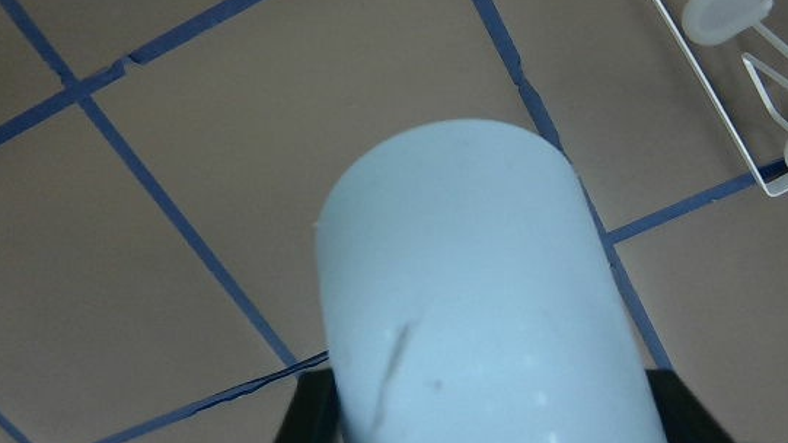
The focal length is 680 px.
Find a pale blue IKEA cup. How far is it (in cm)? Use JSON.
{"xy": [479, 316], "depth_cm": 11.8}
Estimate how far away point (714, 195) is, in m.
0.422
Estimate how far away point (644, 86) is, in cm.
39.3
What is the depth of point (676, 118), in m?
0.401
